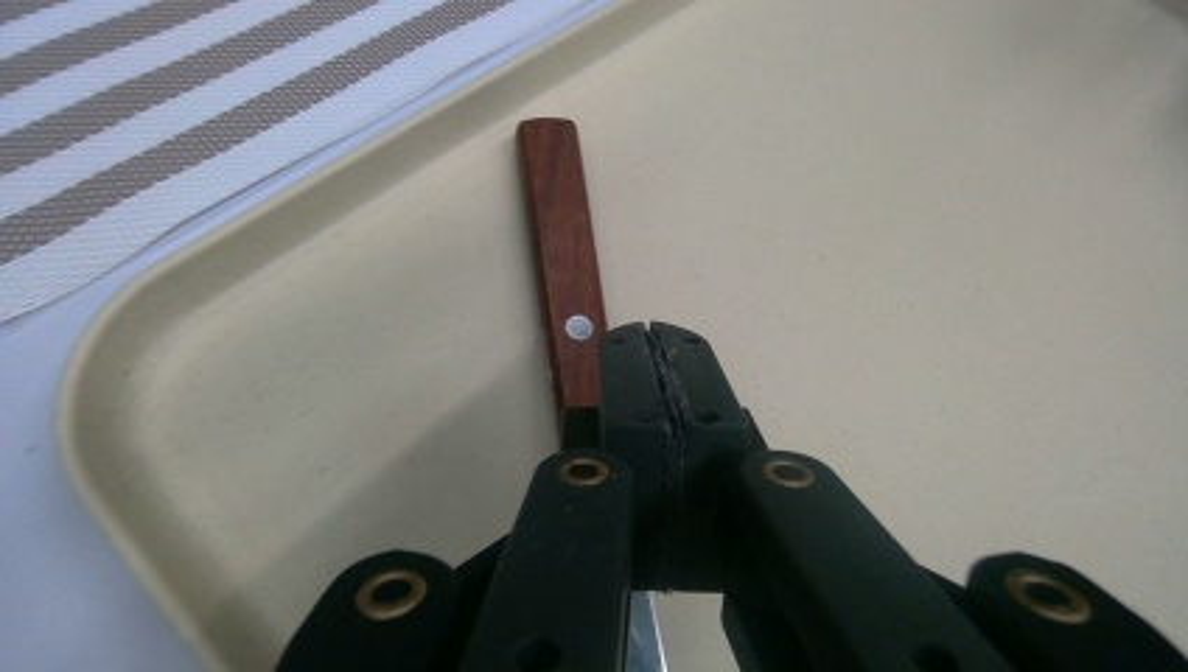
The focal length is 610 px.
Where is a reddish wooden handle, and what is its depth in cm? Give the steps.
Pixel: (561, 239)
Edge pixels: (538, 271), (596, 262)
Size in the image = √((596 - 538)² + (271 - 262)²) = 59 px
True size ≈ 1.4 cm
Depth = focal length · true size / size in the image = 610 · 1.4 / 59 = 14.5 cm
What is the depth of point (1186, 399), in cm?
16.9
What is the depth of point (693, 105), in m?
0.183
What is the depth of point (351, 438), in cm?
12.8
